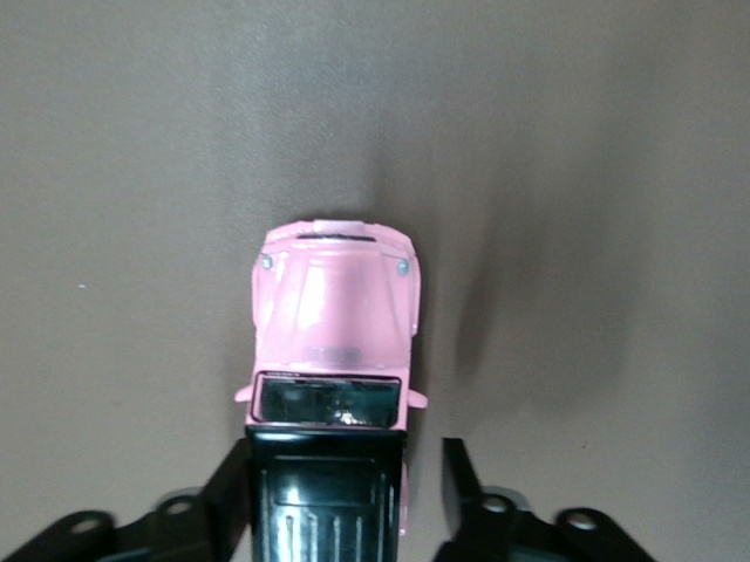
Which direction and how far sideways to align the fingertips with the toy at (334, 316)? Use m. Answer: Left by 0.002 meters
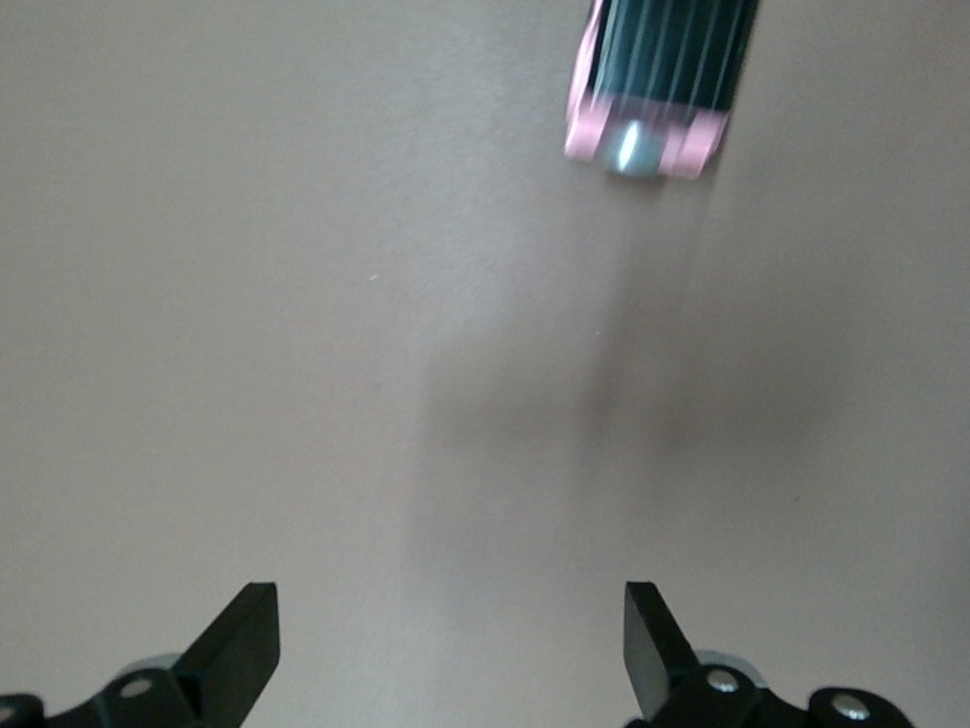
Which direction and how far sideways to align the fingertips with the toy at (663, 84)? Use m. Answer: Right by 0.059 meters
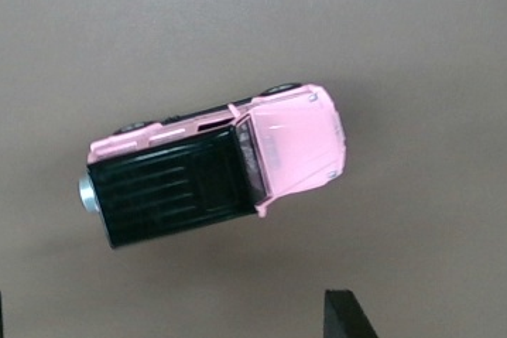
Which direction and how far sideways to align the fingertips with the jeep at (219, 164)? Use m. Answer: Right by 0.019 meters
